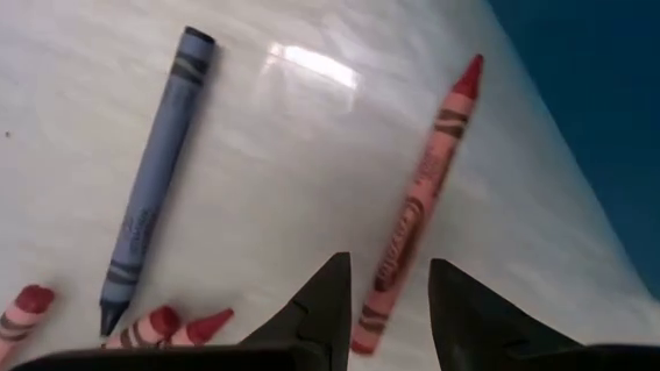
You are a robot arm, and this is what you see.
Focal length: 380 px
<question>To switch this shot from landscape to portrait, suppose you rotate it a quarter turn to the right, clockwise. Would the red crayon at (420, 227) then sit above or below the blue crayon at (155, 186)? Answer in JSON.</question>
<answer>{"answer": "below"}</answer>
<question>If the blue crayon at (155, 186) were mistakenly moved to exactly where the red crayon at (420, 227) is, would it shift to the right or left? Answer in JSON.</question>
<answer>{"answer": "right"}</answer>
